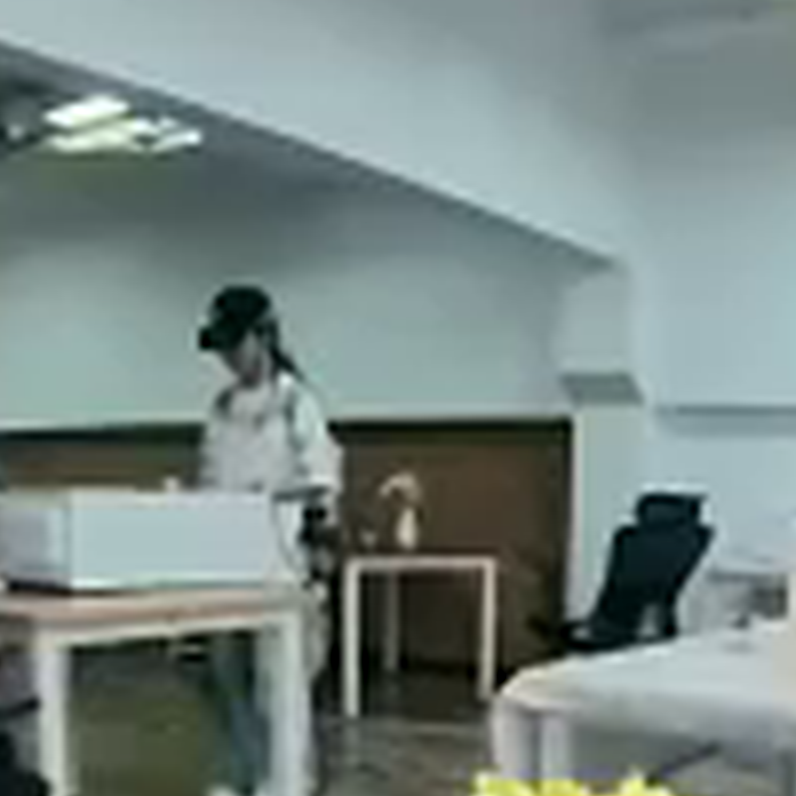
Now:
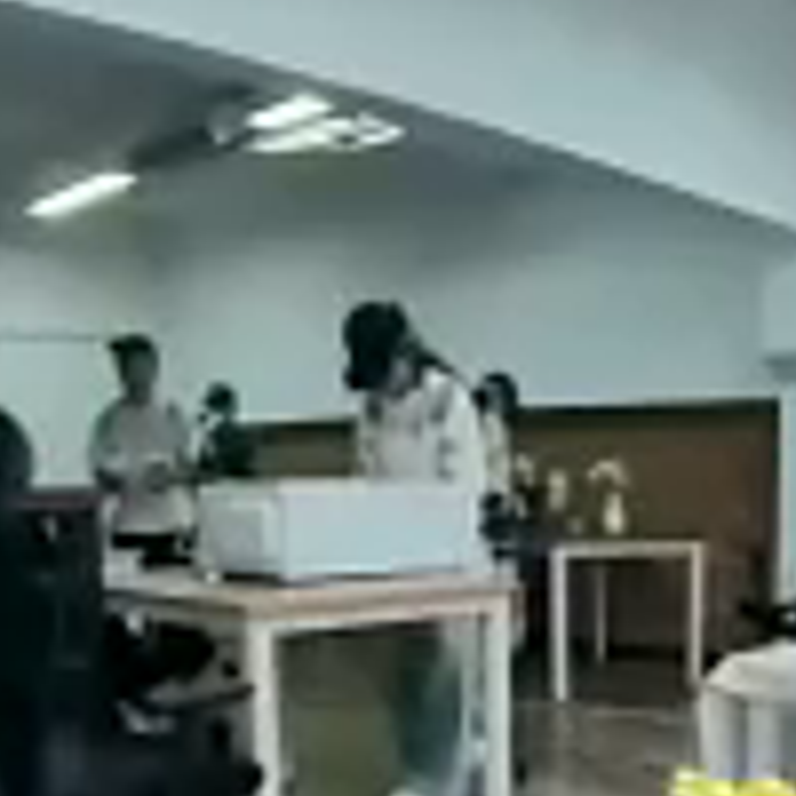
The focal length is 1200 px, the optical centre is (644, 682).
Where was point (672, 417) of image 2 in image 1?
[464, 433]
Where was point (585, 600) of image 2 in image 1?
[375, 614]
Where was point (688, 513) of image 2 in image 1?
[480, 528]
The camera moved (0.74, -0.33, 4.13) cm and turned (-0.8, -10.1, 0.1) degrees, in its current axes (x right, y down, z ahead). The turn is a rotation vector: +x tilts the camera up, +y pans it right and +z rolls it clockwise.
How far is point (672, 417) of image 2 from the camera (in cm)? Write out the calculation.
In image 1: (464, 433)
Lens distortion: small
With the camera's turn undone = (464, 433) rotated by (0.8, 10.1, -0.1) degrees = (676, 418)
Disparity in x = 676 - 672 = 4 px, too small to triangulate
Estimated depth ≈ 606.8 cm
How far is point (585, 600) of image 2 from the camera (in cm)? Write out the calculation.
In image 1: (375, 614)
Lens distortion: small
With the camera's turn undone = (375, 614) rotated by (0.8, 10.1, -0.1) degrees = (591, 599)
Disparity in x = 591 - 585 = 6 px, too small to triangulate
Estimated depth ≈ 651.8 cm
